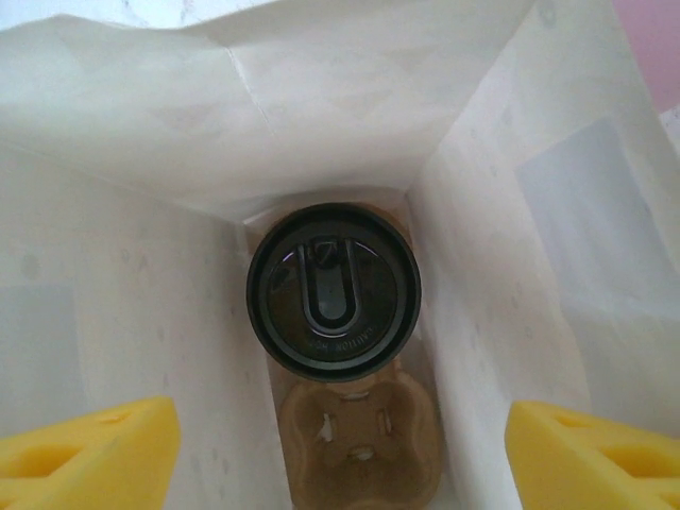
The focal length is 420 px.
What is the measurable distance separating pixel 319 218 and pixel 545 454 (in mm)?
141

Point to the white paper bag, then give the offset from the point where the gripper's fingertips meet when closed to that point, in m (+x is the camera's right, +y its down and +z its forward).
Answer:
[128,266], offset (-0.069, -0.033, 0.042)

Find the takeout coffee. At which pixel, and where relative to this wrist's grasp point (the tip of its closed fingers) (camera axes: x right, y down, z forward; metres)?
[334,290], offset (-0.003, -0.020, 0.103)

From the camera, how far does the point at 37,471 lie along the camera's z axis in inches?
2.81

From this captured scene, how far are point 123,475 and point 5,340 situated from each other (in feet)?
0.137

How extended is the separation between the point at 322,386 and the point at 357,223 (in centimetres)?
13.6

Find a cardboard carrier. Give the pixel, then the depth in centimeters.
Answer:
[361,446], 31.7 centimeters

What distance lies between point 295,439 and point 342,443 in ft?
0.183

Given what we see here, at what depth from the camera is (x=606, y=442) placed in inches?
2.77

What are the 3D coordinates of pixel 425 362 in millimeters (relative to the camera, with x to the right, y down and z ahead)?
(57, 70, 279)

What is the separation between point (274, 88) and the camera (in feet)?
0.331

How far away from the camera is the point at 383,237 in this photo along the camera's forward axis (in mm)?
198

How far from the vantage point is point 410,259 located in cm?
20.0

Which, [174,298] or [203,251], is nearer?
[174,298]

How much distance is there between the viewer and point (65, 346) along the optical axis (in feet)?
0.339

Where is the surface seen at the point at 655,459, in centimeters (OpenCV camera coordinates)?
(5.2, 3.3, 6.9)

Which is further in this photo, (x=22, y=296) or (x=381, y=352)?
(x=381, y=352)

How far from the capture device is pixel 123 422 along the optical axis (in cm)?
7.7

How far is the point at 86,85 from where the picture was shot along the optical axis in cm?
8.5

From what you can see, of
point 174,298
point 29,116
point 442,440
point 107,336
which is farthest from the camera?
point 442,440
